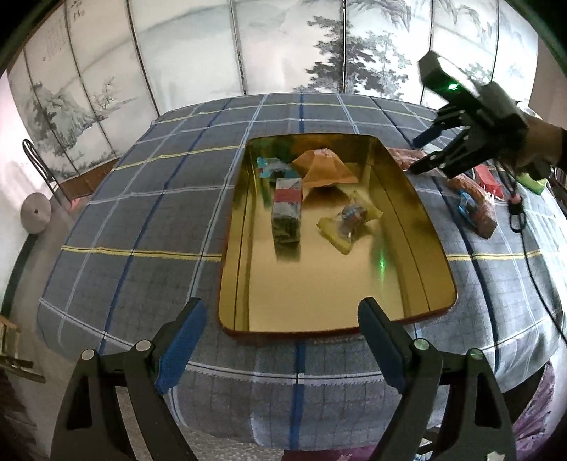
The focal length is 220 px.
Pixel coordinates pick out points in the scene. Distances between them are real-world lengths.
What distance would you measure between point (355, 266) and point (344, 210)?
0.06 metres

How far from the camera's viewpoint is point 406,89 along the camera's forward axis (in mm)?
812

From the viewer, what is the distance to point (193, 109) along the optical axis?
52.3 centimetres

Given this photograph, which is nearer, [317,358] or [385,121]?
[317,358]

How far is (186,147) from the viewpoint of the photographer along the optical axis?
14.49 inches

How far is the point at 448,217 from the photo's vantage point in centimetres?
22.4

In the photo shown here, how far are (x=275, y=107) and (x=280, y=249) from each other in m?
0.41

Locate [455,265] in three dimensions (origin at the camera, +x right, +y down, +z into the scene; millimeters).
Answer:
(190, 27, 183)

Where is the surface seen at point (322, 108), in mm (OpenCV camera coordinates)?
(94, -311, 440)

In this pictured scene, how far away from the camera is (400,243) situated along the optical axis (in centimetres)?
20.8

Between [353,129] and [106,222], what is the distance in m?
0.47

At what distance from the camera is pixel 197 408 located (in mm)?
128

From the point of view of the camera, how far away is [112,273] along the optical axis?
209mm

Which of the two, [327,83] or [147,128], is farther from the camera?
[147,128]

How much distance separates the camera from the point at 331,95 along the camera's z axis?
0.51 meters

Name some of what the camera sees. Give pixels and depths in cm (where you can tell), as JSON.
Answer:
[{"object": "gold-lined tin tray", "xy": [407, 284], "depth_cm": 18.1}, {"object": "yellow-edged clear packet", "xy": [349, 222]}, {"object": "metal chair", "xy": [39, 166]}, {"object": "plaid cloth", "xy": [141, 213], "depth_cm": 26.7}, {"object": "orange packet", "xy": [324, 166], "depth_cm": 24.0}, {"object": "painted folding screen", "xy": [248, 45]}]

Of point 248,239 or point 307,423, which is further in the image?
point 248,239

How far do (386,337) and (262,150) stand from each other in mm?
261
